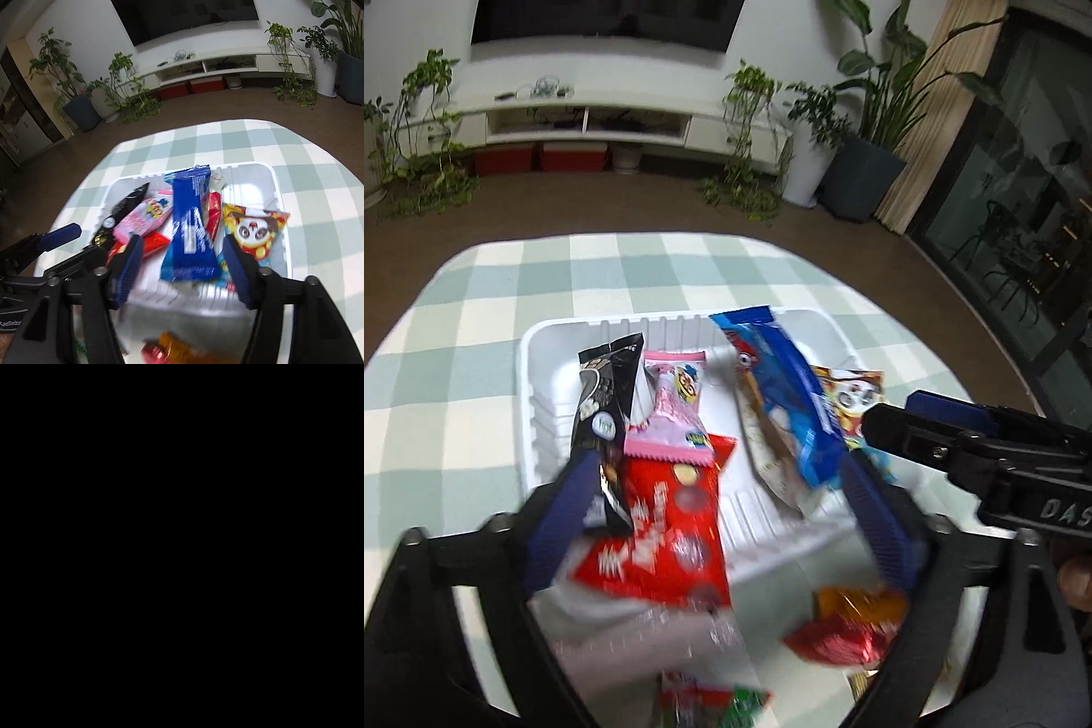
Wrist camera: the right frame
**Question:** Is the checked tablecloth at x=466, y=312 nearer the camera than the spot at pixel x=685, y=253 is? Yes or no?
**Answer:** Yes

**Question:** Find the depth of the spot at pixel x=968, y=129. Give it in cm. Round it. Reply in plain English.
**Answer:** Looking through the camera, the spot at pixel x=968, y=129 is about 149cm away.

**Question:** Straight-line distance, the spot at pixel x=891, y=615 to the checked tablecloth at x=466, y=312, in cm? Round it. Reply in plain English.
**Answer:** The spot at pixel x=891, y=615 and the checked tablecloth at x=466, y=312 sit about 39cm from each other.

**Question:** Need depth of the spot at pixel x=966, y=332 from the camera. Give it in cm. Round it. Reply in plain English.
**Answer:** The camera's distance to the spot at pixel x=966, y=332 comes out to 158cm.

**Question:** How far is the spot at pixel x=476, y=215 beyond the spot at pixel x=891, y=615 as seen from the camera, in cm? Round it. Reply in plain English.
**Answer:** In this image, the spot at pixel x=476, y=215 is behind the spot at pixel x=891, y=615 by roughly 87cm.

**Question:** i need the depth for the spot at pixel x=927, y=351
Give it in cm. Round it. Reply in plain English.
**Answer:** In this image, the depth of the spot at pixel x=927, y=351 is roughly 40cm.

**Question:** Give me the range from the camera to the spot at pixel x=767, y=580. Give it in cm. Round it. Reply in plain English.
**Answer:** The spot at pixel x=767, y=580 sits 18cm from the camera.

